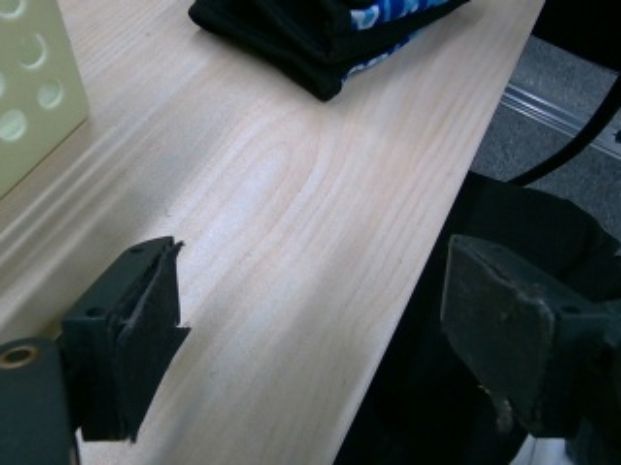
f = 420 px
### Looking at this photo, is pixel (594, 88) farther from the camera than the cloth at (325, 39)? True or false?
True.

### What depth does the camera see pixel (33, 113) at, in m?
0.117 m.

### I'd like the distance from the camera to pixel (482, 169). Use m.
1.060 m.

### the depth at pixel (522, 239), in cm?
29.4 cm.

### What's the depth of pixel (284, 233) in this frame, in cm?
13.9 cm.

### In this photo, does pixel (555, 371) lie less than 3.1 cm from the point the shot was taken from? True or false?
False.

